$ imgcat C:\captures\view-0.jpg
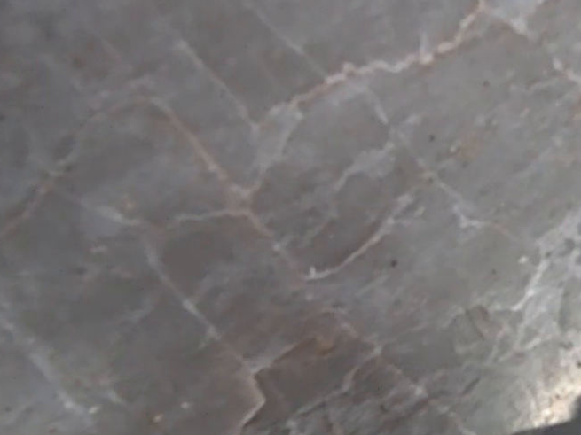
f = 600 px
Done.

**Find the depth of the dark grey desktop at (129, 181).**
8.5cm

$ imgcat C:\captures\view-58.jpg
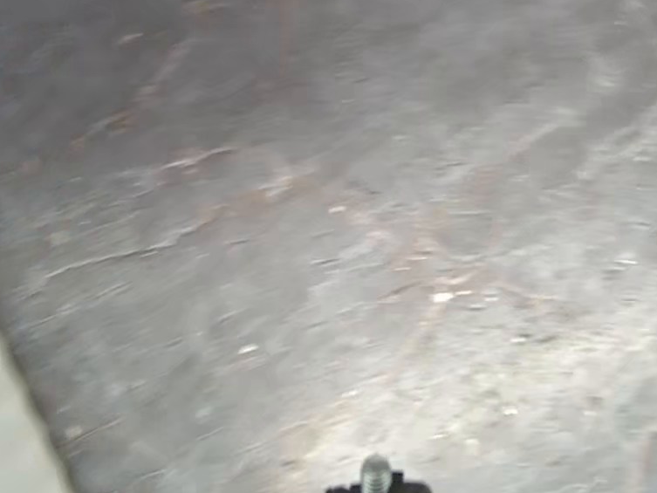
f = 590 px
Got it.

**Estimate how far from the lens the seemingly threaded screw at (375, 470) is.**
9.8cm

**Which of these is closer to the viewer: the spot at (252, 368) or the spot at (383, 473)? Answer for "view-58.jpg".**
the spot at (383, 473)

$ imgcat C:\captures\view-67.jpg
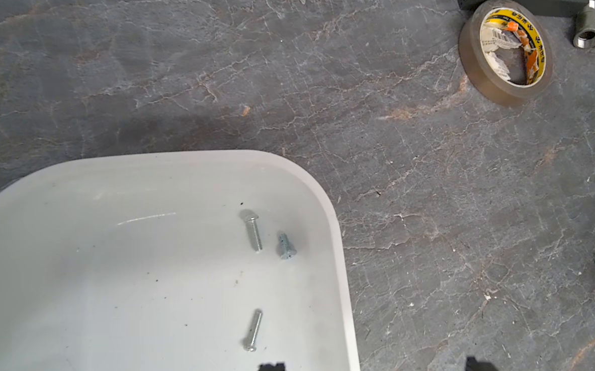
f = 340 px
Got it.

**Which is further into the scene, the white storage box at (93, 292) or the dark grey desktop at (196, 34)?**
the dark grey desktop

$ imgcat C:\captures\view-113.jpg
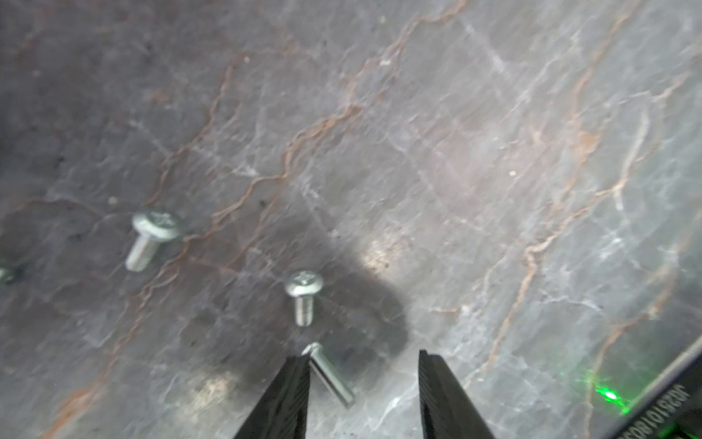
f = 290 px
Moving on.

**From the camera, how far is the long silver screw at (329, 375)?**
10.5cm

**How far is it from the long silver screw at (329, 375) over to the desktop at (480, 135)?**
9.5cm

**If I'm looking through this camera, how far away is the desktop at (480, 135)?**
10.1cm

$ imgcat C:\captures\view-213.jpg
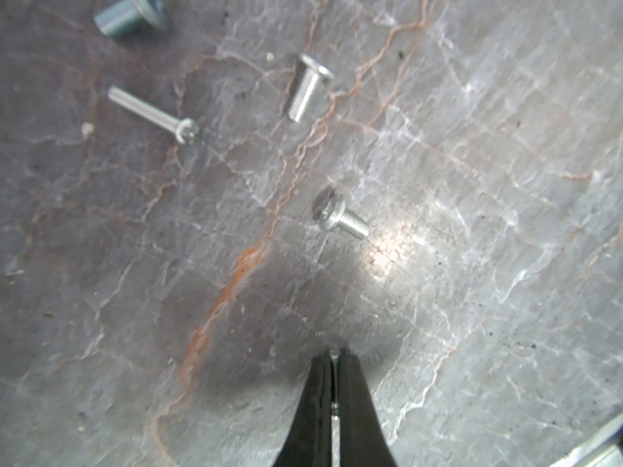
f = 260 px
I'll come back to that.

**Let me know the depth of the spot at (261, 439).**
10.2cm

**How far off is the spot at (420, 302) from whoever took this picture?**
9.2cm

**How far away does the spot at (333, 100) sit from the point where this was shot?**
7.6cm

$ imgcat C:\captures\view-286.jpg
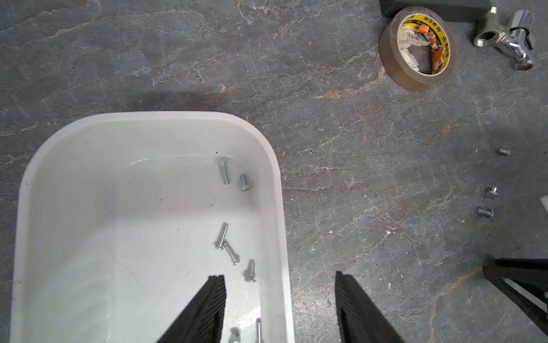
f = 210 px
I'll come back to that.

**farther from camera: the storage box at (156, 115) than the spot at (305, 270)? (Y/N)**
N

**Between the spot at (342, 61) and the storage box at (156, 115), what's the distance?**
22.0cm

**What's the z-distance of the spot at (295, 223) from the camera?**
22.1cm

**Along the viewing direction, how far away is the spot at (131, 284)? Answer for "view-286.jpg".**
18.6cm

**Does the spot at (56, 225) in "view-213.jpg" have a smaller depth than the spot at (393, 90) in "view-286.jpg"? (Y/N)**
Y

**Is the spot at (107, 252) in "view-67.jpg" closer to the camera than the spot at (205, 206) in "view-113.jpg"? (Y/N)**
N

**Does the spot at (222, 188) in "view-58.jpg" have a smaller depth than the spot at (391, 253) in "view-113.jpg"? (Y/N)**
N

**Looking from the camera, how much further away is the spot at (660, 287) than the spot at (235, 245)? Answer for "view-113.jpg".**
4.8cm

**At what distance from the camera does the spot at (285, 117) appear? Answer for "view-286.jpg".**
23.5cm

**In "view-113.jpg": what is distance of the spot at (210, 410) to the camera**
9.8cm

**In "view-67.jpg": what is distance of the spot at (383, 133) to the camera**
27.5cm

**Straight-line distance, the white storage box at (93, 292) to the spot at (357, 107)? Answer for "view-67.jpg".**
21.2cm

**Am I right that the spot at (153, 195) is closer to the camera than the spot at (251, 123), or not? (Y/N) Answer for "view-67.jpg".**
Y

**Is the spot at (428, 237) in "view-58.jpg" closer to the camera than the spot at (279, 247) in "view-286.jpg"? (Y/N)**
N

